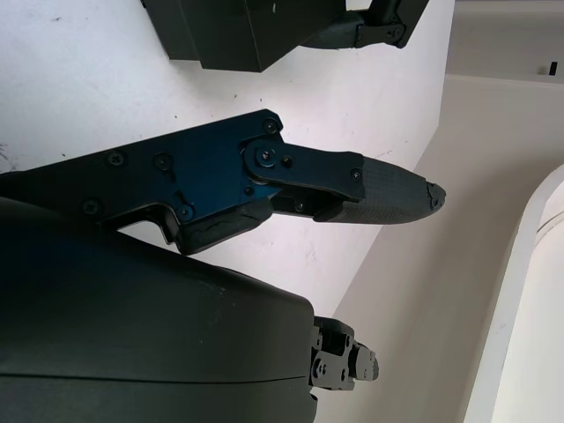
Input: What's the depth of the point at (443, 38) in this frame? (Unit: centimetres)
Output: 70.9
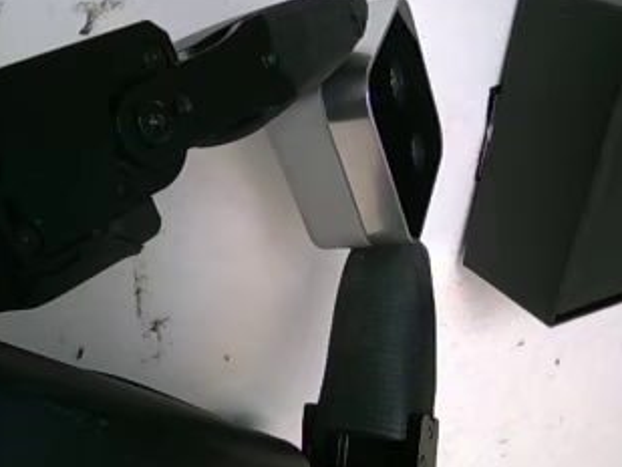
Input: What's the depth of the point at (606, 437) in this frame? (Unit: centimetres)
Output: 36.1
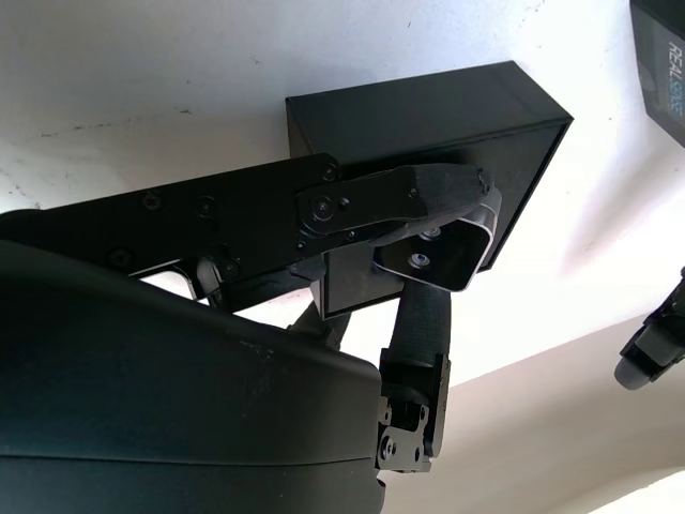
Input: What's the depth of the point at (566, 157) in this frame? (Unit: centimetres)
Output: 21.8
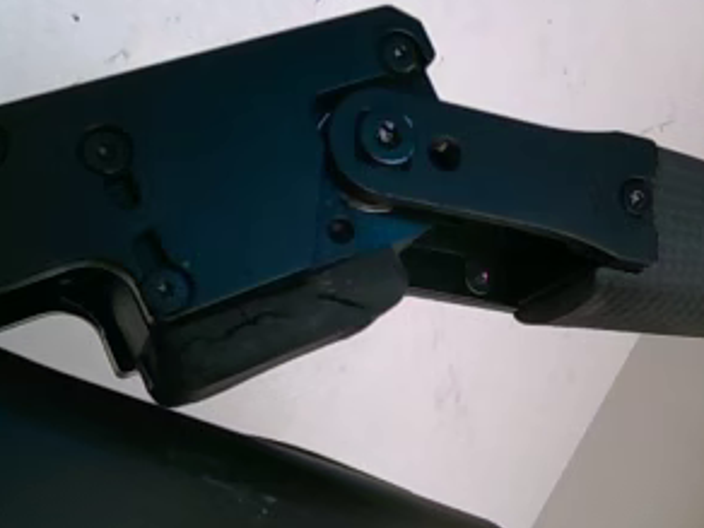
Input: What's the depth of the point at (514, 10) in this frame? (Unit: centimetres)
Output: 41.7
